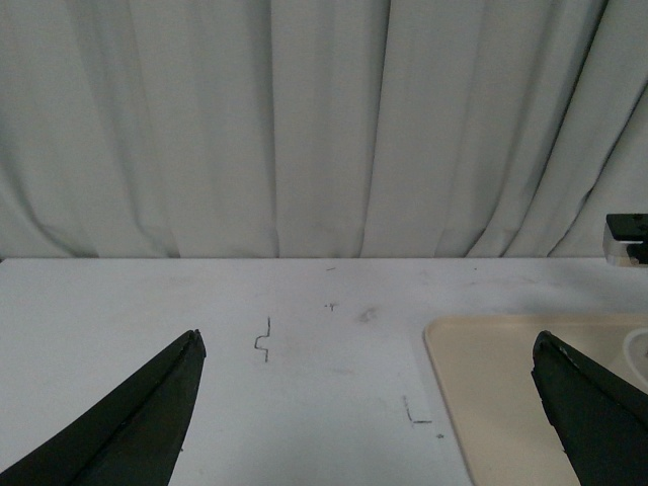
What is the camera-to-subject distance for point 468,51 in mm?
420

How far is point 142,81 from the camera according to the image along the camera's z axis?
429 mm

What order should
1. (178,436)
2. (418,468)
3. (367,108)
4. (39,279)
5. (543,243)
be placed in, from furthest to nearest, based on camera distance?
(543,243) → (39,279) → (367,108) → (418,468) → (178,436)

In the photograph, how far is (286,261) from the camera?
59.4 centimetres

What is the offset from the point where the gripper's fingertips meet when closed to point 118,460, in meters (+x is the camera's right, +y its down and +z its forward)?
(-0.043, 0.014, -0.035)

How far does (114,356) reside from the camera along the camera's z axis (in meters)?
0.430

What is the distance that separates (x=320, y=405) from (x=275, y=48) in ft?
1.162

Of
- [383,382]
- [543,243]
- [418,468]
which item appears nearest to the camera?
[418,468]

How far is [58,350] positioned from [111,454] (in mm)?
456

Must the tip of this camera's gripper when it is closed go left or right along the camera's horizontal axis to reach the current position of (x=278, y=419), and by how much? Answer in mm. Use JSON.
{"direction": "left", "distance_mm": 50}

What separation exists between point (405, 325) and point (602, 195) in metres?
0.322

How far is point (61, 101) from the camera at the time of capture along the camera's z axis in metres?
0.430

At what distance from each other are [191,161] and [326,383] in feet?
0.966

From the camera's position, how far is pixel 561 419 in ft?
0.291

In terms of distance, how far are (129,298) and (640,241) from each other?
0.553 metres

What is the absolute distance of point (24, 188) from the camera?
0.503 m

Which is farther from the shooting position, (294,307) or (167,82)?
(294,307)

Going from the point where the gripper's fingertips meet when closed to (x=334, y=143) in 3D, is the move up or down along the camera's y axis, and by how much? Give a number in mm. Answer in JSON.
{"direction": "up", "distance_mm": 144}

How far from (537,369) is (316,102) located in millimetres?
395

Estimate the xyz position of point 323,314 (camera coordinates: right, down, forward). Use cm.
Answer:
(0.0, 8.0, 49.9)

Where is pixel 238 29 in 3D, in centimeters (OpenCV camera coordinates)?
(-8.5, -22.0, 40.2)

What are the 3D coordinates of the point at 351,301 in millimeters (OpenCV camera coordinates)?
(36, 67, 522)

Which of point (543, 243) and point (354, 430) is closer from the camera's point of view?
point (354, 430)

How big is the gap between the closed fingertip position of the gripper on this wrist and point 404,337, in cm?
38.3

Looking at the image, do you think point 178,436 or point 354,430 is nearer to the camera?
point 178,436

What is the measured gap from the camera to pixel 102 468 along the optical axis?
0.206ft

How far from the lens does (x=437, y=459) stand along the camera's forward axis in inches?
13.23
